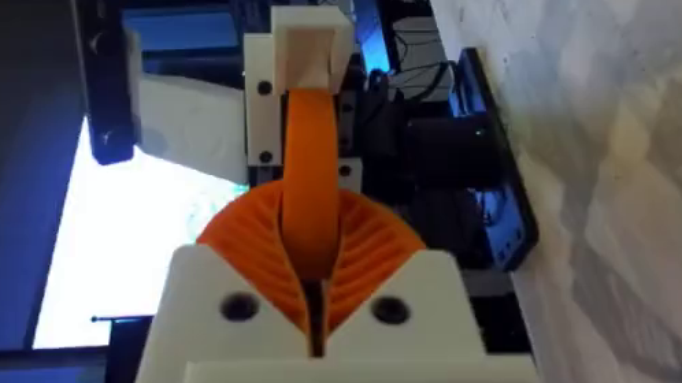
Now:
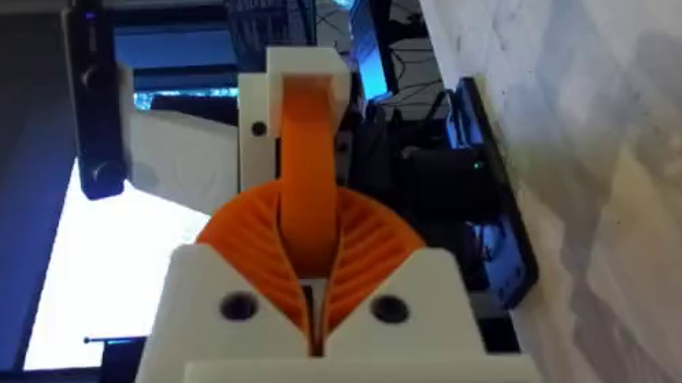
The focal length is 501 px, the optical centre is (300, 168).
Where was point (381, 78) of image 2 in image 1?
[383, 55]
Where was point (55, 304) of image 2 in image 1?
[62, 285]
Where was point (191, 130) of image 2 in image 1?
[200, 95]
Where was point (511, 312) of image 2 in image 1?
[511, 274]
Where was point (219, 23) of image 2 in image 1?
[220, 6]
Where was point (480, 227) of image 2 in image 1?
[481, 194]
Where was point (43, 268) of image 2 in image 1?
[49, 250]
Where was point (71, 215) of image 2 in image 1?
[76, 198]
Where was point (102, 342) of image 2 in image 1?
[109, 321]
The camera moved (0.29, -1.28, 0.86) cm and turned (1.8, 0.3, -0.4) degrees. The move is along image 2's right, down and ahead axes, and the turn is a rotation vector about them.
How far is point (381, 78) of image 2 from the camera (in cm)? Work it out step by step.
Match in image 1: (383, 55)
Lens distortion: small
Corrected for the turn = (383, 55) rotated by (-1.8, -0.3, 0.4) degrees = (381, 72)
Disparity in y = 72 - 78 = -6 px, too small to triangulate
Estimated depth ~ 101.4 cm
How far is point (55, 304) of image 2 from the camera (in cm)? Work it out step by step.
Match in image 1: (62, 285)
Lens distortion: small
Corrected for the turn = (62, 285) rotated by (-1.8, -0.3, 0.4) degrees = (56, 300)
Disparity in y = 300 - 304 = -4 px, too small to triangulate
Estimated depth ~ 246.4 cm
